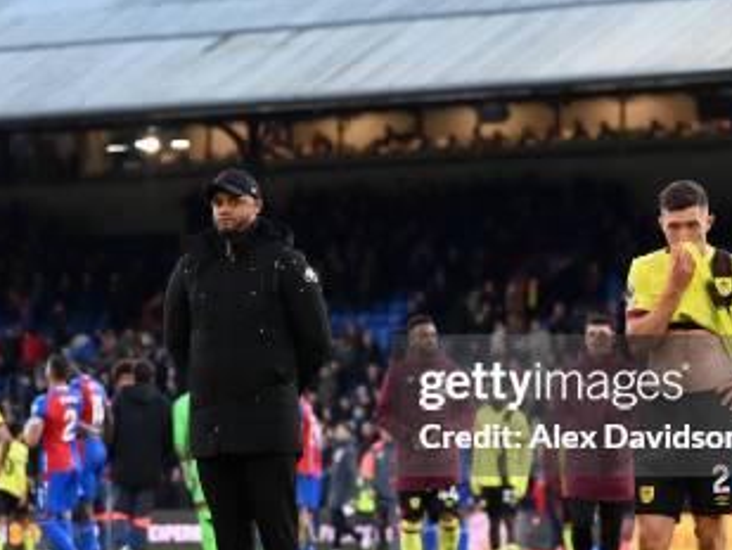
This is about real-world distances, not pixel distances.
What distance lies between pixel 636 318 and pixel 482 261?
35.0 m

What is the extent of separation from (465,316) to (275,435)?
108ft

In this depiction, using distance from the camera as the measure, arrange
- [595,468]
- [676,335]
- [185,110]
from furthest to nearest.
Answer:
[185,110] → [595,468] → [676,335]

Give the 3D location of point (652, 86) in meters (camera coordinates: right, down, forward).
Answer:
(3.77, -2.48, 38.51)

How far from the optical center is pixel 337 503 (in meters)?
39.3

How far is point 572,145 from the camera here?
50.0 m

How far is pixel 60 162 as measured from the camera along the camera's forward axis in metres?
55.5

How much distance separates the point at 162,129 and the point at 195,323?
36064 millimetres

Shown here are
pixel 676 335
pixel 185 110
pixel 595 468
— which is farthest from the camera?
pixel 185 110

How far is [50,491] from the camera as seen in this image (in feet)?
89.7

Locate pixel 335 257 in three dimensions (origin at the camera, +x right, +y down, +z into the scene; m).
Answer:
(-0.53, -0.30, 50.01)

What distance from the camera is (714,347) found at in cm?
1340

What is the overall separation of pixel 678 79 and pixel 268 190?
15.4 meters

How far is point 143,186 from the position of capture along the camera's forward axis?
5468cm

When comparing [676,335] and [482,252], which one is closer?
[676,335]

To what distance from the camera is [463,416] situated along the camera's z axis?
25201mm

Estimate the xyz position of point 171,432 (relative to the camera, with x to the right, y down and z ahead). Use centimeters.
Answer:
(-196, 159, 2937)

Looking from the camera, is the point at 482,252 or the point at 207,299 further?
the point at 482,252

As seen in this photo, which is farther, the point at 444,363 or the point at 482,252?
the point at 482,252

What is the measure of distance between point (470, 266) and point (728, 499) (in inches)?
1384

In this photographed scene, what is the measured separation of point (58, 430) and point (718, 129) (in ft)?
76.6

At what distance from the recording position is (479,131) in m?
50.8

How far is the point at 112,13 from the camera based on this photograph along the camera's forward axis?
49.4m
